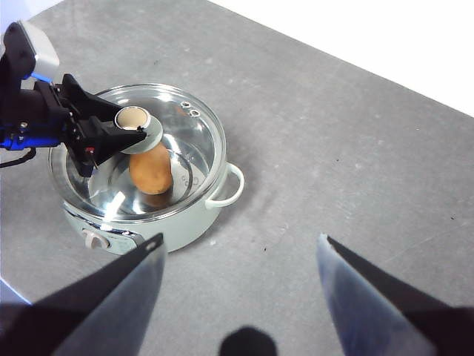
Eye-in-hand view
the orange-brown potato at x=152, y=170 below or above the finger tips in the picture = above
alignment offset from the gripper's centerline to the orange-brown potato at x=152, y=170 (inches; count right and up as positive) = [-5.1, -3.8]
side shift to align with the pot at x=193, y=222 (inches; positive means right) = -2.7
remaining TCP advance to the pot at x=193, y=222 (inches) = 11.7
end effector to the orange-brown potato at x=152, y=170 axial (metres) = 0.342
